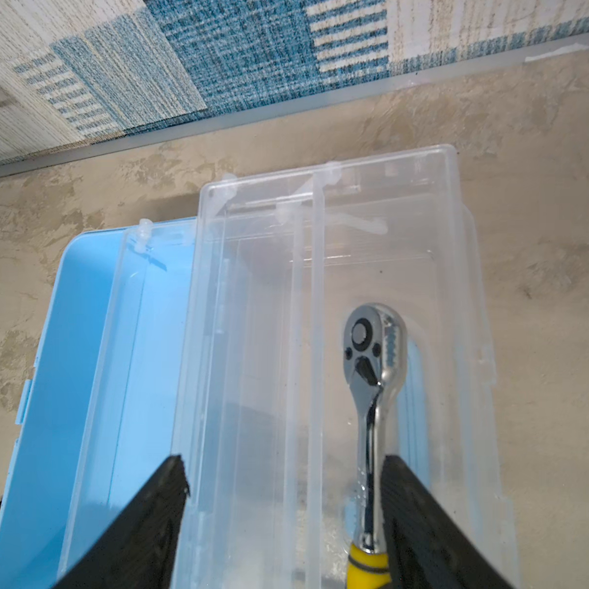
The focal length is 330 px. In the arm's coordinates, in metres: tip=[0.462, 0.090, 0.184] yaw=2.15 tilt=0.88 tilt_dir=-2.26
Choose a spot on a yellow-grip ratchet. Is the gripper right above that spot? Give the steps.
Yellow-grip ratchet: pixel (372, 351)
Where the gripper would land: (355, 446)
Gap right in the image ≈ 0.027 m
Gap up in the image ≈ 0.040 m
Image right, in the arm's axes = (cos(yaw), sin(yaw)) = (cos(2.15), sin(2.15)) = (-0.547, 0.837)
Image up, in the arm's axes = (-sin(yaw), cos(yaw)) = (-0.837, -0.547)
Move = gap right · image right + gap up · image up = 0.027 · (-0.547, 0.837) + 0.040 · (-0.837, -0.547) = (-0.048, 0.001) m
Target = tip + move = (0.462, 0.090) + (-0.048, 0.001) = (0.414, 0.091) m
Length of the move = √((-0.048)² + 0.001²) = 0.048 m
Lined up (within 0.02 m)? 0.048 ≥ 0.02, so no
